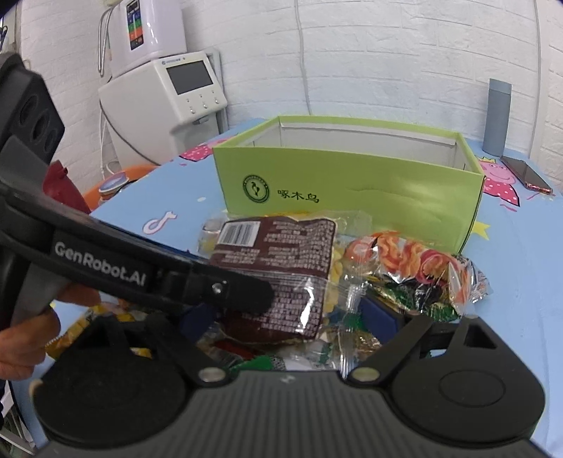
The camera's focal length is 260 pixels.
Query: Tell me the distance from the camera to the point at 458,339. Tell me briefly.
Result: Around 6.5 centimetres.
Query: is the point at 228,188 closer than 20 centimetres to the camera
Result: nope
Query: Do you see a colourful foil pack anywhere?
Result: yep
